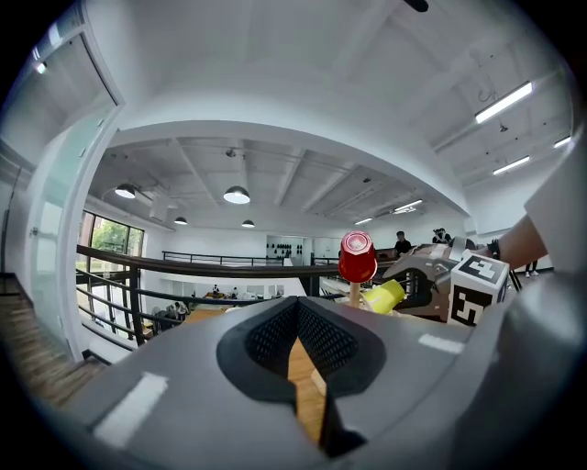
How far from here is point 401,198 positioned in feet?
15.92

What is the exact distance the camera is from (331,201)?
5.88 meters

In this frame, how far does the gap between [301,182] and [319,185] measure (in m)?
0.71

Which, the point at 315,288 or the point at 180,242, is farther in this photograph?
the point at 180,242

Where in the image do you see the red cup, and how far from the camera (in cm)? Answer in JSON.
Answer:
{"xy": [356, 257], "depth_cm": 19.1}

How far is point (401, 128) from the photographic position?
1756 millimetres

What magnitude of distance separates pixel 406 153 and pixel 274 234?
5839mm

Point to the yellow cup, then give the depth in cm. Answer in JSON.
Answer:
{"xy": [384, 296], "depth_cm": 22.3}

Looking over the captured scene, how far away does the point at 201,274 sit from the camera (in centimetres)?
74.5

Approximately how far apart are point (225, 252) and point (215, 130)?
19.030 ft

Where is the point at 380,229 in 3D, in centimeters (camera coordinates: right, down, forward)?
(430.8, -3.7, 636.4)

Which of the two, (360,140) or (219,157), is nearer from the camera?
(360,140)

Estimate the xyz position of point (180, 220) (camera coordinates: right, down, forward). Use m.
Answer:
(-4.497, -0.388, 4.497)

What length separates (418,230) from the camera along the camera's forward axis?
15.518ft

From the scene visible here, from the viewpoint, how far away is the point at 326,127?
1174mm

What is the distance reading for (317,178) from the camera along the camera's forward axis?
450.9cm

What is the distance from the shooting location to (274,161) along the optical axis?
11.809ft

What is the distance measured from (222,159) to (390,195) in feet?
19.54

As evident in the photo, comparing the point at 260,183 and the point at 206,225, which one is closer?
the point at 260,183

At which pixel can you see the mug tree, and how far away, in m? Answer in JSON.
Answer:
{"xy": [352, 293], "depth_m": 0.262}
